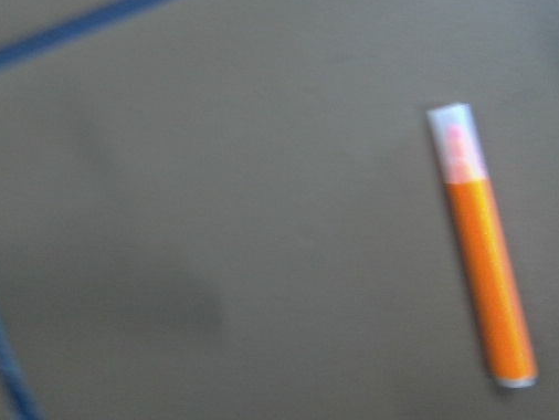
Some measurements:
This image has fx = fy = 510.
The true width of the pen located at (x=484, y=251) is 0.020 m.
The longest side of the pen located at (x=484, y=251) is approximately 0.139 m.
